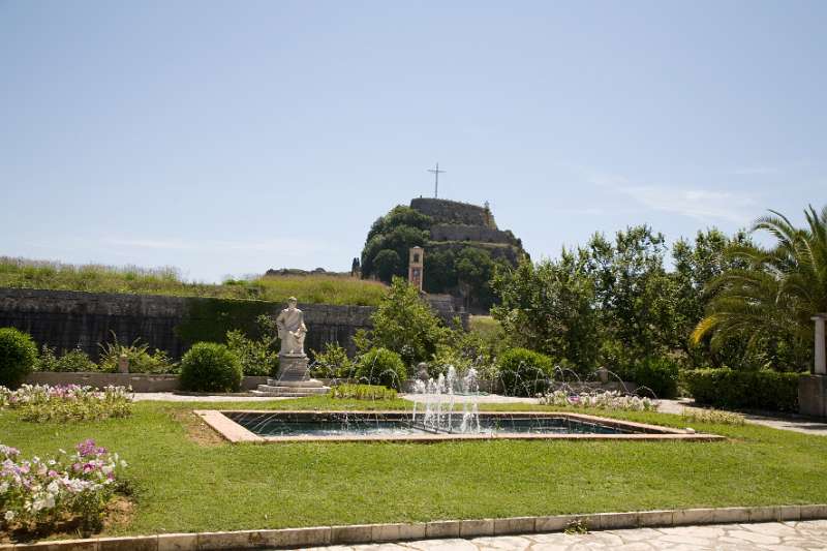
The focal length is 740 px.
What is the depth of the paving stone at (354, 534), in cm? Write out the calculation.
Opposite edges: (331, 536), (371, 533)
Physical size ≈ 31.1 cm
Size in pixels = √((371 - 331)² + (536 - 533)²) = 40 px
Distance = focal length · physical size / size in pixels = 740 · 31.1 / 40 = 575.4 cm
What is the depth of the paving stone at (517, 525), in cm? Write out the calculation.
Opposite edges: (494, 526), (534, 525)
Physical size ≈ 33.9 cm
Size in pixels = √((534 - 494)² + (526 - 525)²) = 40 px
Distance = focal length · physical size / size in pixels = 740 · 33.9 / 40 = 627.1 cm
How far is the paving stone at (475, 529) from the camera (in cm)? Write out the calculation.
Opposite edges: (460, 529), (494, 528)
Physical size ≈ 28.4 cm
Size in pixels = √((494 - 460)² + (529 - 528)²) = 34 px
Distance = focal length · physical size / size in pixels = 740 · 28.4 / 34 = 618.1 cm
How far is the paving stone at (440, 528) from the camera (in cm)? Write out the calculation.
Opposite edges: (425, 530), (460, 528)
Physical size ≈ 27.9 cm
Size in pixels = √((460 - 425)² + (530 - 528)²) = 35 px
Distance = focal length · physical size / size in pixels = 740 · 27.9 / 35 = 589.9 cm
